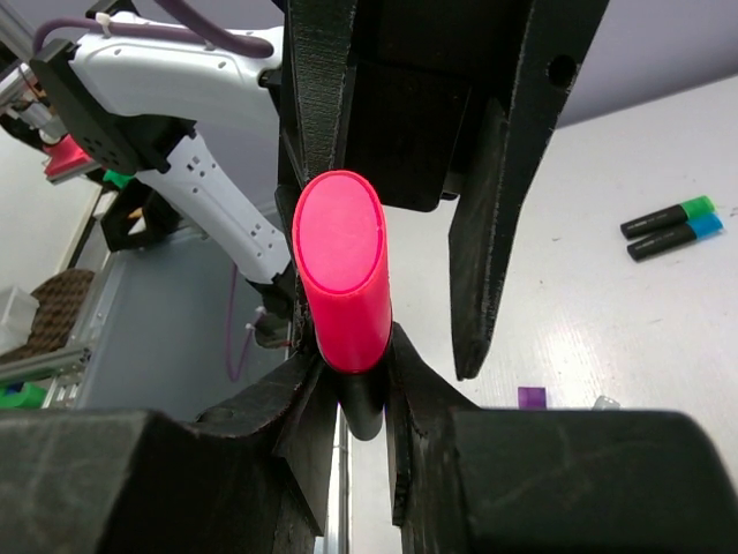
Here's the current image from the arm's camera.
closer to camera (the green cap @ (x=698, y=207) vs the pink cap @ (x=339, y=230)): pink cap
